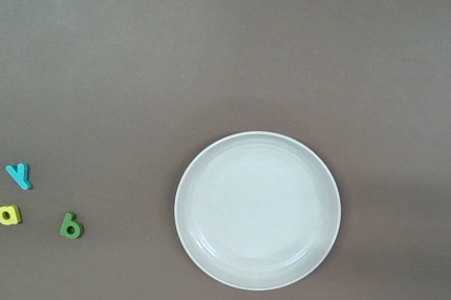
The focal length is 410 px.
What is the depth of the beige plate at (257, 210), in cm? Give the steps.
Real size ~ 20.1 cm
Edges: (200, 268), (315, 153)
Size in pixels = sqrt((315 - 200)**2 + (268 - 153)**2) = 163 px
Distance from the camera = focal length * real size / size in pixels = 410 * 20.1 / 163 = 50.6 cm
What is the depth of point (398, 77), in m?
0.465
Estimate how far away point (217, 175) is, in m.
0.490
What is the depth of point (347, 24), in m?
0.451
